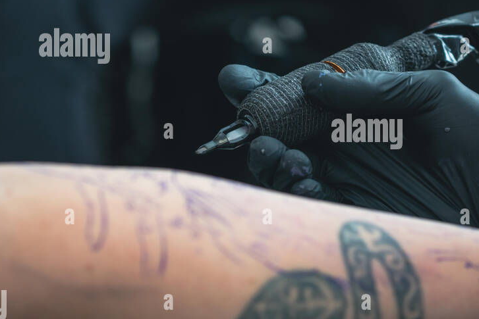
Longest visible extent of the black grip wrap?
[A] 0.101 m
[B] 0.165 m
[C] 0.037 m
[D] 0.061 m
A
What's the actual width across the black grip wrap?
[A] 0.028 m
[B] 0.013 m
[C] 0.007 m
A
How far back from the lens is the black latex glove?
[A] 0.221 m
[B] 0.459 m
B
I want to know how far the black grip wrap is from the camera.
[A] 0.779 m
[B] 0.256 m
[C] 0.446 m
C
